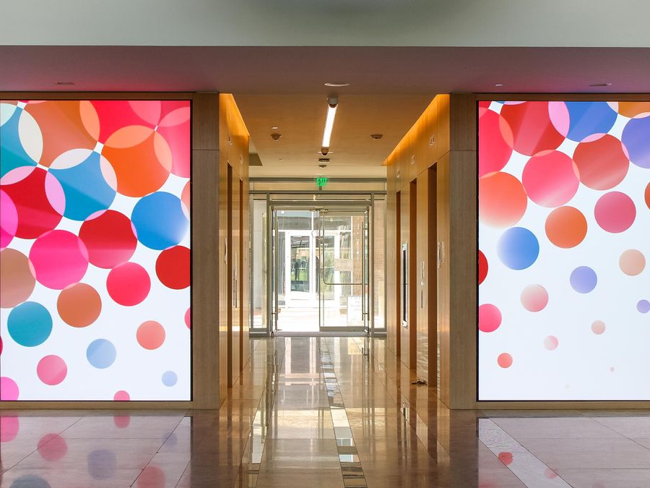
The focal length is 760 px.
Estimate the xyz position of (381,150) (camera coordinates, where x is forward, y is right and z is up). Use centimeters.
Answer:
(1341, 100, 166)

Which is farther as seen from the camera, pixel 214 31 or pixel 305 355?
pixel 305 355

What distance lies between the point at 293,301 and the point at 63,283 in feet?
32.7

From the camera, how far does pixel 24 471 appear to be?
6022 mm

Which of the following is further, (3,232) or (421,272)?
(421,272)

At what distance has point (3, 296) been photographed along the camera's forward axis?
8789 millimetres

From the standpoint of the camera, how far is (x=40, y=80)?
8.16m

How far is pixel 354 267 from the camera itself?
18524 millimetres

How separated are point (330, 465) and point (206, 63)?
396 cm

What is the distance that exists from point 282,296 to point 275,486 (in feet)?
42.3

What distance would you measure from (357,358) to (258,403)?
4595mm

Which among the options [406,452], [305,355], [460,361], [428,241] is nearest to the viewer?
[406,452]

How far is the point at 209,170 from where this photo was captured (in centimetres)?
872

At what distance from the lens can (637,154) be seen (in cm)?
879

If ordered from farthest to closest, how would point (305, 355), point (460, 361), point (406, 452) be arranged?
point (305, 355) > point (460, 361) > point (406, 452)

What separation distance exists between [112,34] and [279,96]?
2667 mm

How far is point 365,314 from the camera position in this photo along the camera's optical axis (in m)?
18.5

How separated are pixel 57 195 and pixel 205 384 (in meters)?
2.75

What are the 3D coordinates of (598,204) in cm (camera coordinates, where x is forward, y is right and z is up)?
(878, 318, 45)

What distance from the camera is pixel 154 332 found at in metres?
8.76

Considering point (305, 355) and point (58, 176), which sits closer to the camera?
point (58, 176)

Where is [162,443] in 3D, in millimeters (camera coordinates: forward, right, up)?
(6964, -1482, -1823)

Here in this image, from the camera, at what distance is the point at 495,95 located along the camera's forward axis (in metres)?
8.80
